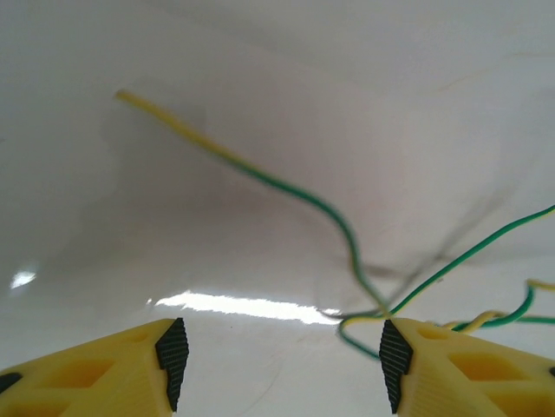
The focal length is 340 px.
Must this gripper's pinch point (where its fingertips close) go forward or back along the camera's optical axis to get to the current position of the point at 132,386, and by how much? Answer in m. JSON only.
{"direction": "back", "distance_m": 0.030}

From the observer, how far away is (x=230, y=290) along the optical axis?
130 millimetres

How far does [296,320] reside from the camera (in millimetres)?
141

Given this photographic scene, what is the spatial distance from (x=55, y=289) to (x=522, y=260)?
0.701 ft

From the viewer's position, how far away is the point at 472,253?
0.541ft

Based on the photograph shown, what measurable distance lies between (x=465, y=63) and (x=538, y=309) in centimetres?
14.5

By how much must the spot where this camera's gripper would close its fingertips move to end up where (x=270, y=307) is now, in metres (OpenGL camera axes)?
(-0.005, -0.005, -0.043)

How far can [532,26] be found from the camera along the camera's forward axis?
0.151 m

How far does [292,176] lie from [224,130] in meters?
0.030

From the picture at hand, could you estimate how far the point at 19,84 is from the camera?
97 millimetres

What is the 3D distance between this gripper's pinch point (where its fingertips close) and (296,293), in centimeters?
4.6

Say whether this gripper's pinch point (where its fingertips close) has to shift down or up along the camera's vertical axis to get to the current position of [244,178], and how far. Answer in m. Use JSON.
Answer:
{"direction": "up", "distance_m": 0.045}

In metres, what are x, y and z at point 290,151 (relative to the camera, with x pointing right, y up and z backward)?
(0.005, 0.021, -0.127)

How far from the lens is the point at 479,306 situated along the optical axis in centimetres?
17.5

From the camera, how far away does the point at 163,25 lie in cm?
10.5

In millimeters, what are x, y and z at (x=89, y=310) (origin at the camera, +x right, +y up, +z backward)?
(-64, -35, -115)

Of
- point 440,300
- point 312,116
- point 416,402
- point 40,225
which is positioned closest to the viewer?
point 416,402

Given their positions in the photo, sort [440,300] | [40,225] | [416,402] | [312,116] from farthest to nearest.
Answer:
[440,300] > [312,116] > [40,225] > [416,402]

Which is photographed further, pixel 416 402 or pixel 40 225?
pixel 40 225

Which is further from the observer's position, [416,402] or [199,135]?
[199,135]

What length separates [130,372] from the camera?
2.53 inches

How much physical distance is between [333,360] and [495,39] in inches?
6.19

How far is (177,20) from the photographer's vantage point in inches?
4.18

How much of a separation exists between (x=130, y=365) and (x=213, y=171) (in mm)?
68

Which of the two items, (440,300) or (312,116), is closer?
(312,116)

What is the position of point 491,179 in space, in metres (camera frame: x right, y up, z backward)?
(0.102, 0.014, -0.161)

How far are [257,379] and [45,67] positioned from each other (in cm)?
13.3
